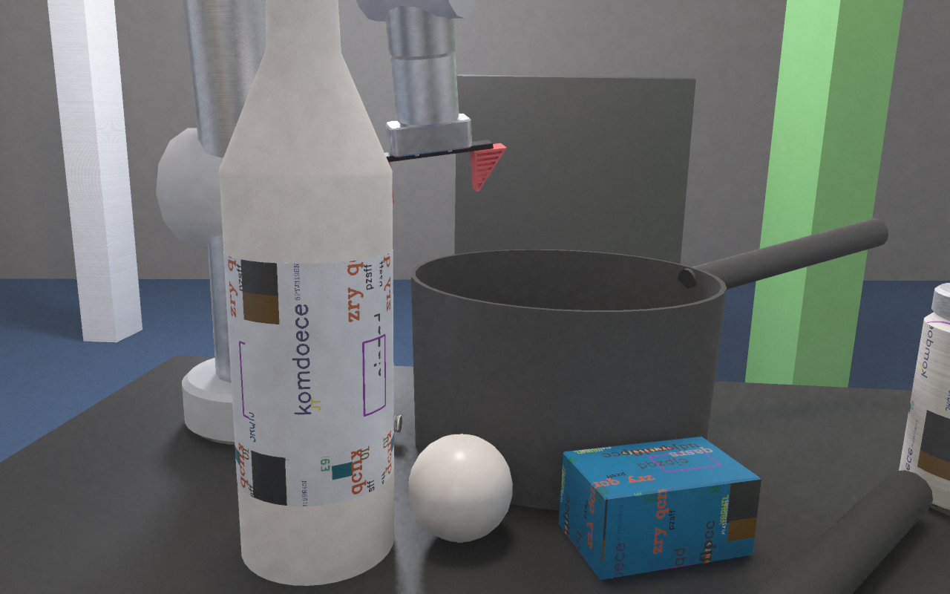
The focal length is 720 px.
Query: I'm wondering how far the box near (657, 506) is from the ball near (460, 488).
Result: 9.3 cm.
Query: I'm wondering how far the point at (534, 483) is from the pot near (580, 357).
Result: 7.8 cm.
Query: I'm wondering how far the point at (563, 154) is from the point at (606, 200).
Result: 19.0 cm.
Query: I'm wondering how far the point at (398, 388) is from the point at (719, 4).
Result: 389.3 cm.
Query: I'm wondering how far the point at (365, 322) is from the point at (212, 478).
Result: 18.4 cm.
Query: Is the point at (606, 200) further back in the scene than the ball near (460, 488)? (yes/no)
Result: Yes.
Query: The point at (212, 478) and the box near (657, 506): which one is nearer to the camera?
Result: The box near (657, 506).
Query: Depth reading at the pot near (580, 357)?
Result: 37.8 cm.
